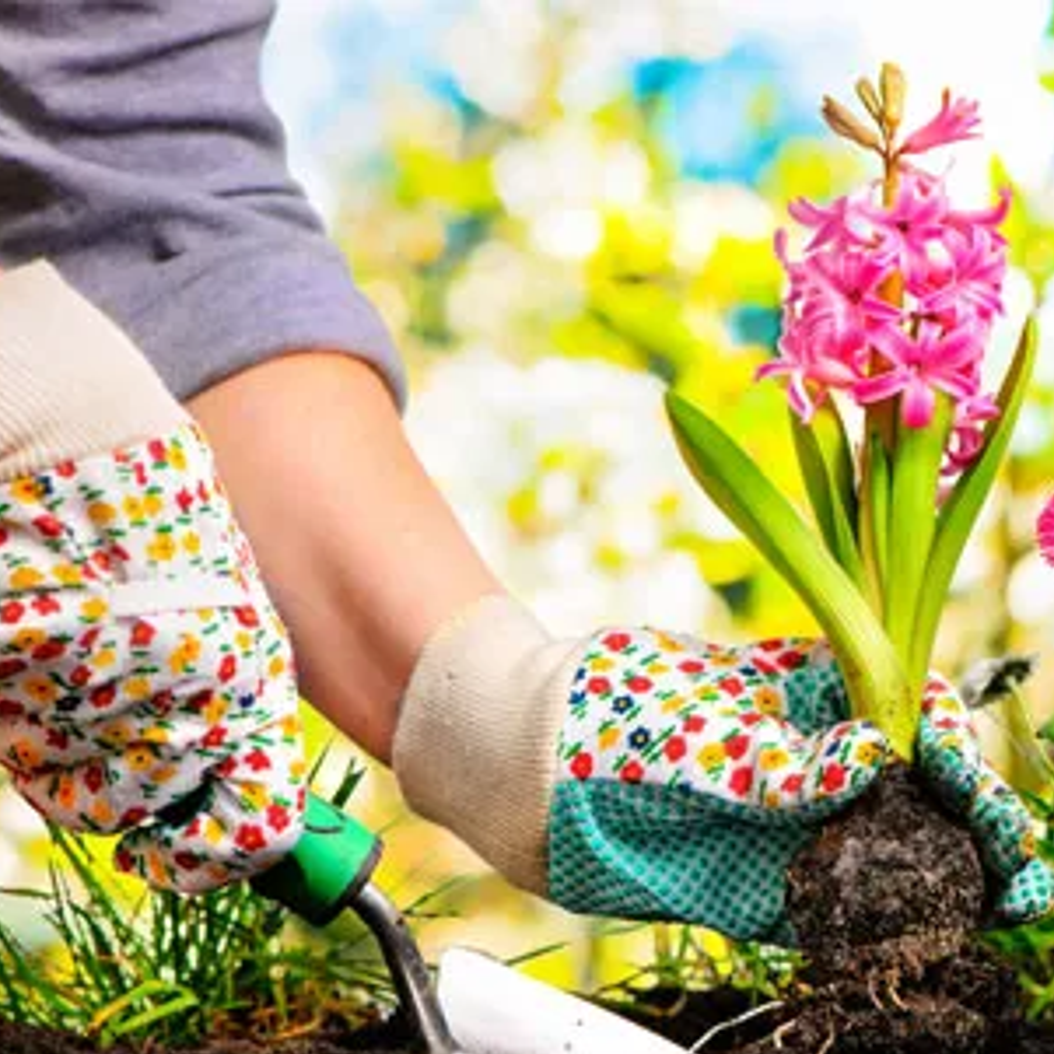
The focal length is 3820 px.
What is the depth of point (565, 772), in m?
1.17
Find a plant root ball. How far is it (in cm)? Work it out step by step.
Position in the image: (884, 873)
Edge pixels: (793, 922), (968, 831)
Span in the image = √((968 - 793)² + (922 - 831)²) = 197 px
Actual span ≈ 5.8 cm
Distance from the camera = focal length · actual span / span in the image = 3820 · 5.8 / 197 = 112.5 cm
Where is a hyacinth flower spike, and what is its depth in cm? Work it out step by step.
Position in the image: (901, 400)
Edge pixels: (859, 716), (901, 78)
Span in the image = √((901 - 859)² + (716 - 78)²) = 639 px
Actual span ≈ 19.0 cm
Distance from the camera = focal length · actual span / span in the image = 3820 · 19.0 / 639 = 113.6 cm
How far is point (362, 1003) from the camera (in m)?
1.29
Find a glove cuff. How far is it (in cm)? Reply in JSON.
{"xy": [1, 393], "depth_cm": 104.7}
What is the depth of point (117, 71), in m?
1.23
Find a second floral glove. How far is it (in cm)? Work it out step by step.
Position in the image: (674, 768)
Edge pixels: (400, 733), (1031, 824)
Span in the image = √((1031 - 400)² + (824 - 733)²) = 638 px
Actual span ≈ 19.6 cm
Distance from the camera = focal length · actual span / span in the image = 3820 · 19.6 / 638 = 117.4 cm
